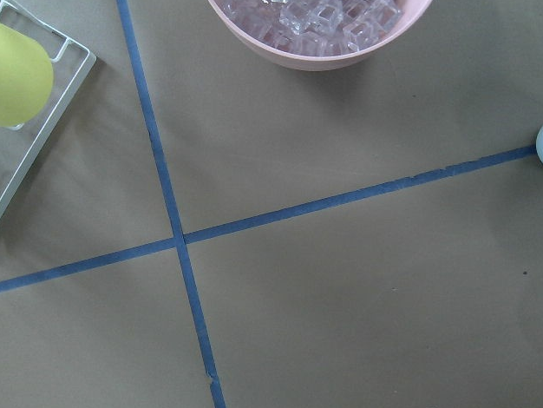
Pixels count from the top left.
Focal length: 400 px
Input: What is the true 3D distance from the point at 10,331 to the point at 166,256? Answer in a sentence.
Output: distance from the point at 10,331 to the point at 166,256 is roughly 17 centimetres
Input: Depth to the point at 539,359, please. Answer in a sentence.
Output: The camera is separated from the point at 539,359 by 38 centimetres.
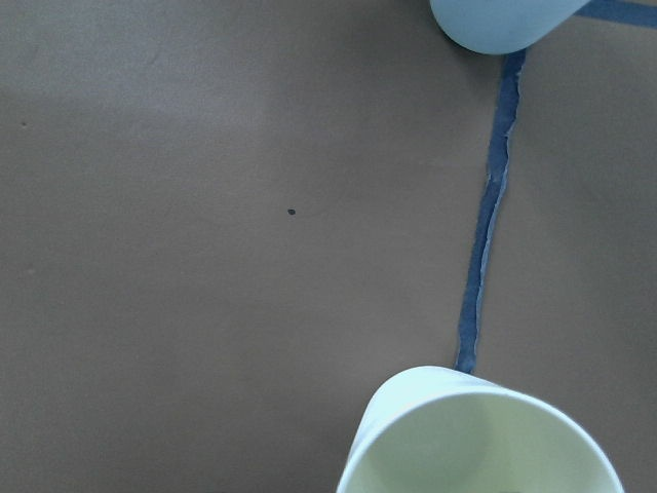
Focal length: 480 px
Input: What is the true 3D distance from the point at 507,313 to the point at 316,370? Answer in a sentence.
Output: distance from the point at 507,313 to the point at 316,370 is roughly 8 centimetres
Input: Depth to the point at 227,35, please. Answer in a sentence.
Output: The camera is separated from the point at 227,35 by 21 centimetres.
